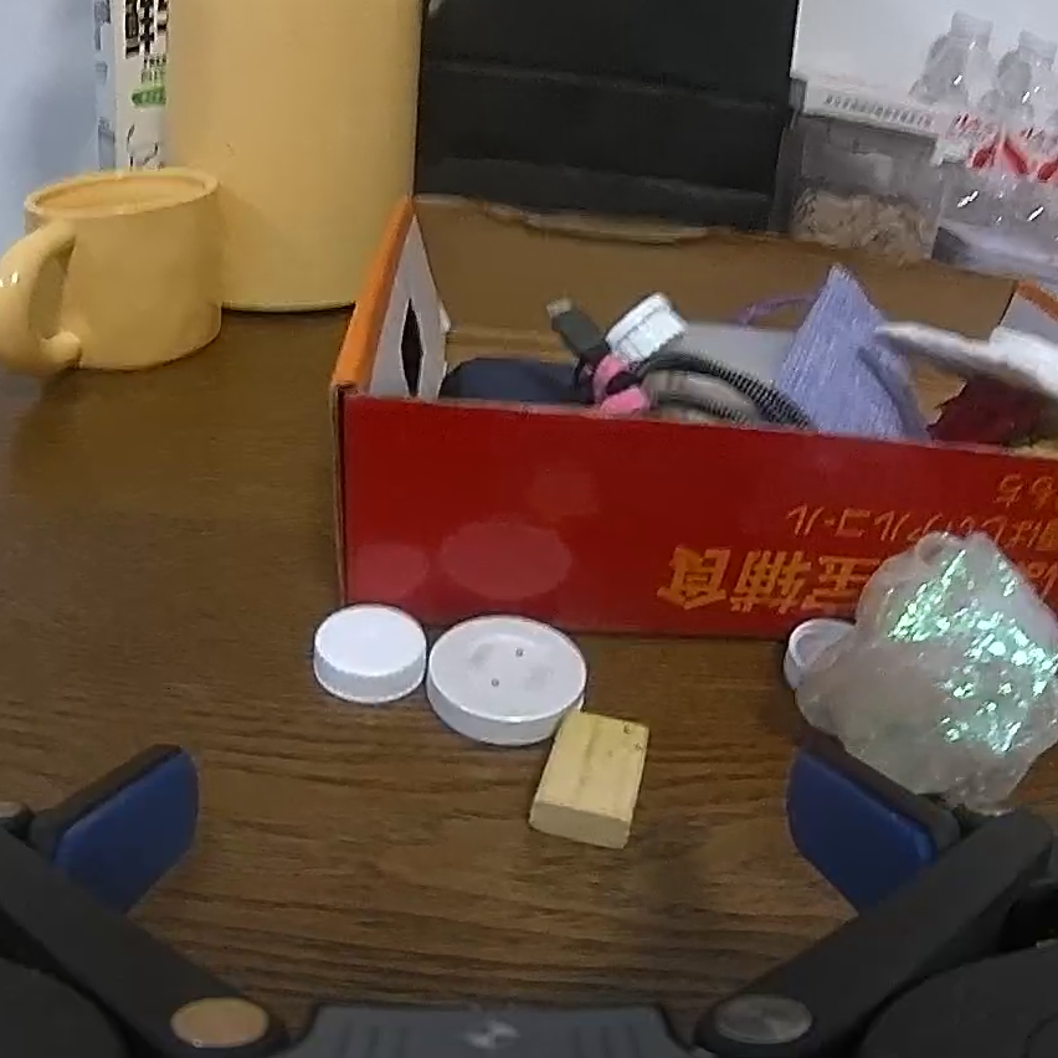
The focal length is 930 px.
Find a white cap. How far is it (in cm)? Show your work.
Pixel: (371, 656)
Edges: (312, 655), (427, 655)
Size in pixels = 427 - 312 = 115 px
Real size: about 3.0 cm
Distance = focal length * real size / size in pixels = 930 * 3.0 / 115 = 24.3 cm
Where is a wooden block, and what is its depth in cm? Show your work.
Pixel: (590, 777)
Edges: (543, 768), (640, 790)
Size in pixels = sqrt((640 - 543)^2 + (790 - 768)^2) = 99 px
Real size: about 2.2 cm
Distance = focal length * real size / size in pixels = 930 * 2.2 / 99 = 20.7 cm
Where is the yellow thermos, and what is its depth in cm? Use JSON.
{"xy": [303, 54], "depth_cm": 40.6}
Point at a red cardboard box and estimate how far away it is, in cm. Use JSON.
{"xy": [748, 540], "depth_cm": 24.2}
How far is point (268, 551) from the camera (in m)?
0.29
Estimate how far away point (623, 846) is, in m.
0.20
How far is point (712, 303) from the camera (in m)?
0.44
